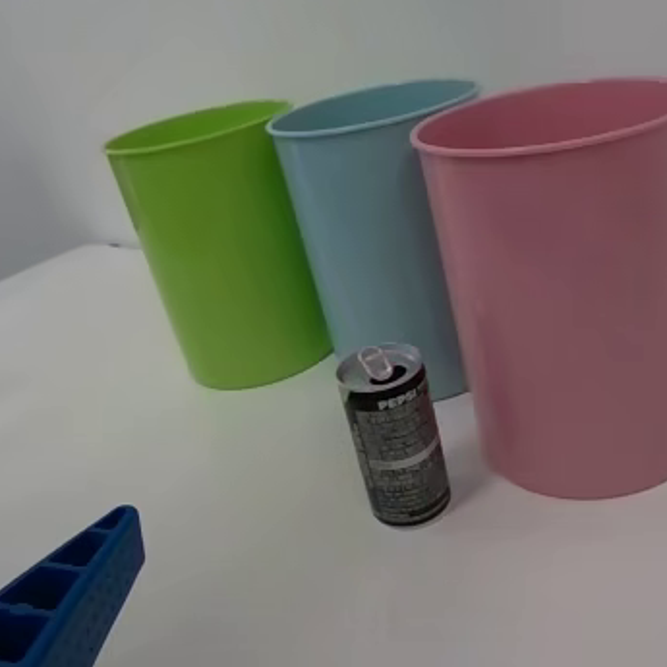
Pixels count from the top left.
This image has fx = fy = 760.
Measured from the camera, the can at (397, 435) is 17.3 in away.
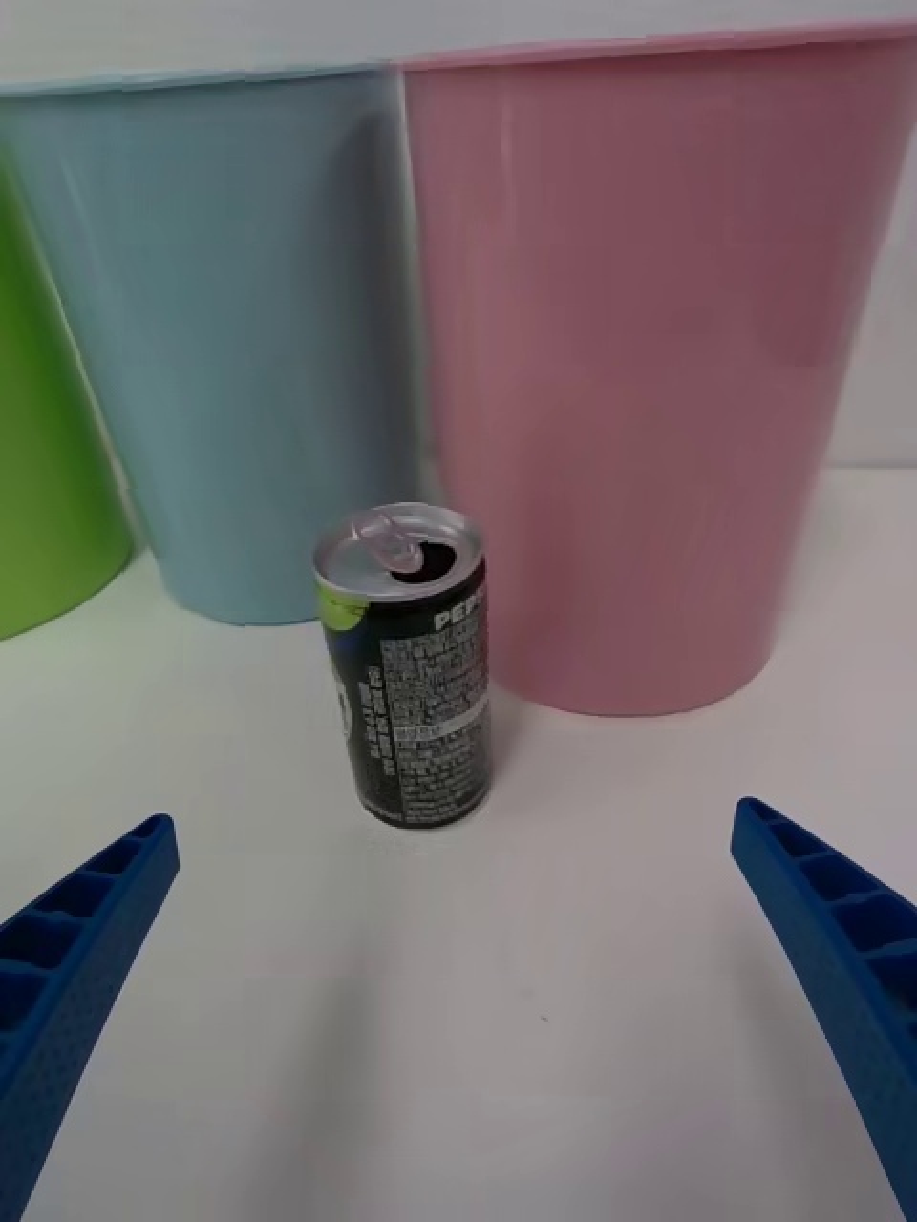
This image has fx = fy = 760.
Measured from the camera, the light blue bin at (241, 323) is 11.3 in away.
